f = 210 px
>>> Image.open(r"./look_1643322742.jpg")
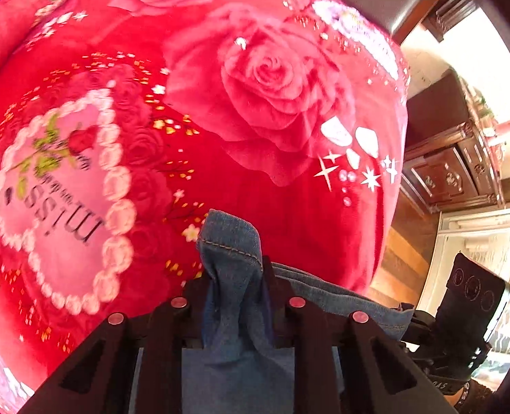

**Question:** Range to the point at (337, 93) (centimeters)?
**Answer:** 23.0 cm.

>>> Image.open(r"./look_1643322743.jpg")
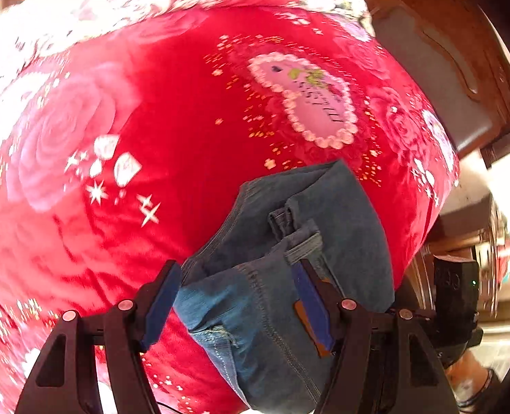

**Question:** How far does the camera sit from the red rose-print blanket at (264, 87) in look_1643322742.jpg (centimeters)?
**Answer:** 20.2 cm.

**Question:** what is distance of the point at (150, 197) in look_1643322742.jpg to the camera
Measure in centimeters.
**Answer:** 15.7 cm.

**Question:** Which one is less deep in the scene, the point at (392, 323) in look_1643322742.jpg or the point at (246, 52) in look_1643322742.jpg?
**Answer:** The point at (392, 323) in look_1643322742.jpg.

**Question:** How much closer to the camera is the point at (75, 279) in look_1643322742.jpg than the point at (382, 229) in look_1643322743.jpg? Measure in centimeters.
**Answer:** 12.7 cm.

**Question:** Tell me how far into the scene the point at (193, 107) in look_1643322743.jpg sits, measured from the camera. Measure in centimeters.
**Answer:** 25.5 cm.

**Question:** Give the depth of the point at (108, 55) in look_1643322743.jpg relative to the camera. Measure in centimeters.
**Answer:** 24.2 cm.

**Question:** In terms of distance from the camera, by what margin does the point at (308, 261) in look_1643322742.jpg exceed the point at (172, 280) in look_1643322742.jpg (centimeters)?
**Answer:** 3.1 cm.

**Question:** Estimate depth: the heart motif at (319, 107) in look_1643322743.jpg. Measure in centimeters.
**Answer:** 31.7 cm.

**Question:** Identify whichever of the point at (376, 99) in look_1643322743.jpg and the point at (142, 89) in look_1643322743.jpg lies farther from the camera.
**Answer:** The point at (376, 99) in look_1643322743.jpg.

